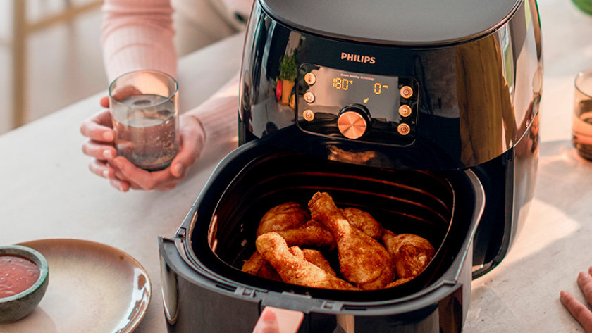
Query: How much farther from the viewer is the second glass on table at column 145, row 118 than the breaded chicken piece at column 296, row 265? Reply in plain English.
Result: Compared with the breaded chicken piece at column 296, row 265, the second glass on table at column 145, row 118 is farther from the lens by 230 millimetres.
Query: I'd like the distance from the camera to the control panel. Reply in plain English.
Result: The distance between the camera and the control panel comes out to 952 millimetres.
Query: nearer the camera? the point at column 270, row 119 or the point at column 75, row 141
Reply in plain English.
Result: Of the point at column 75, row 141 and the point at column 270, row 119, the one nearer the lens is the point at column 270, row 119.
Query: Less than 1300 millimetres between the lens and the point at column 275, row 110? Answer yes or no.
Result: Yes.
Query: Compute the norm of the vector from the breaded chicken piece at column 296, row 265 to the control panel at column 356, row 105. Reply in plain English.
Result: The segment joining the breaded chicken piece at column 296, row 265 and the control panel at column 356, row 105 has a length of 163 millimetres.
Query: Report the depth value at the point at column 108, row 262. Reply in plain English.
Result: The distance between the lens and the point at column 108, row 262 is 1081 millimetres.
